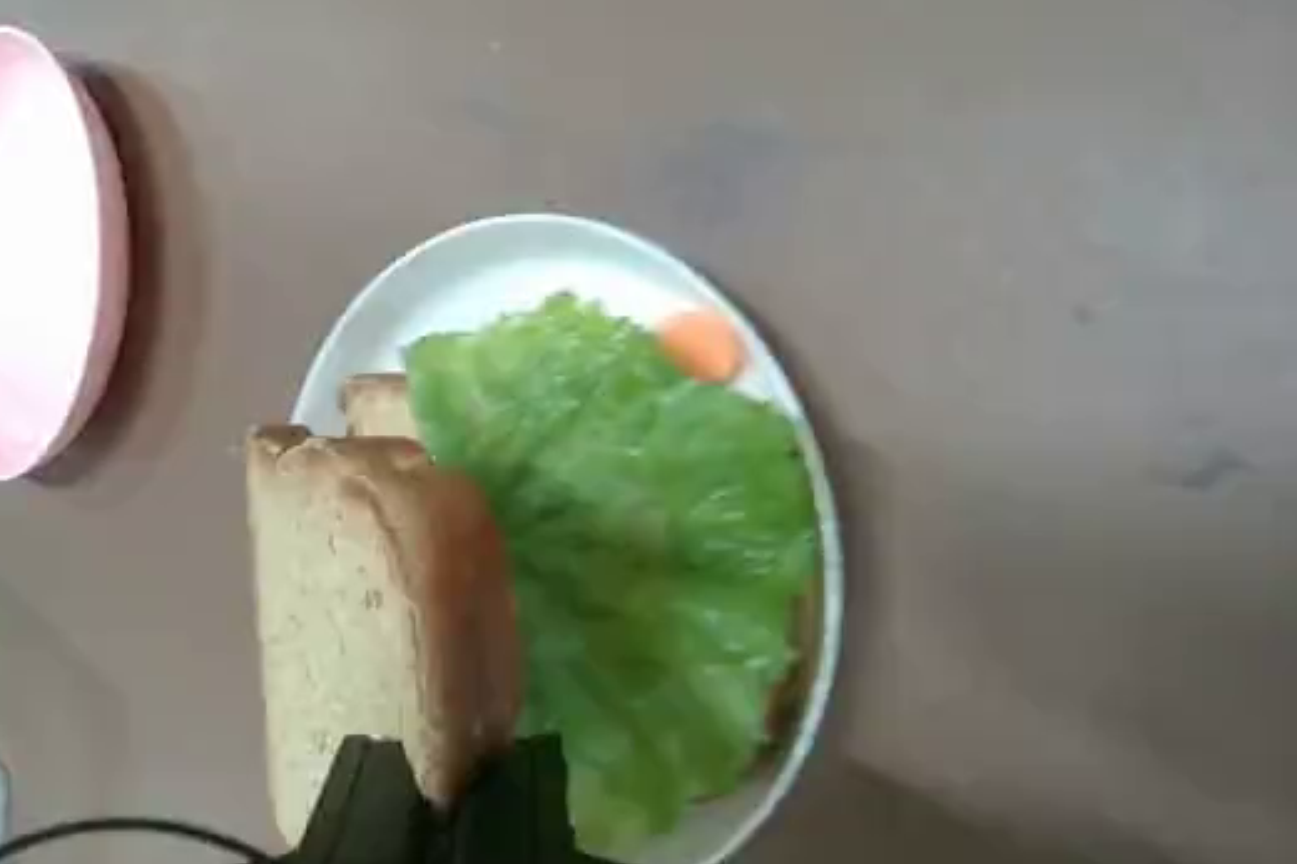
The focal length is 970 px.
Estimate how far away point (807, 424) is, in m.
0.213
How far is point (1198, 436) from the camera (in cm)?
18.0
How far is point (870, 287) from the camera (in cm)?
21.7
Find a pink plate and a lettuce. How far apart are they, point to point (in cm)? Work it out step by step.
Pink plate: pixel (1, 252), depth ~ 46.3 cm
Lettuce: pixel (643, 536), depth ~ 20.7 cm
Offset across the image ~ 30.2 cm
Depth offset = 46.3 - 20.7 = 25.6 cm
Distance = sqrt(offset across the image**2 + depth offset**2) = sqrt(30.2**2 + 25.6**2) = 39.6 cm
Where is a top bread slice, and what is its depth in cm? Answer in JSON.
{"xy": [367, 653], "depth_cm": 14.7}
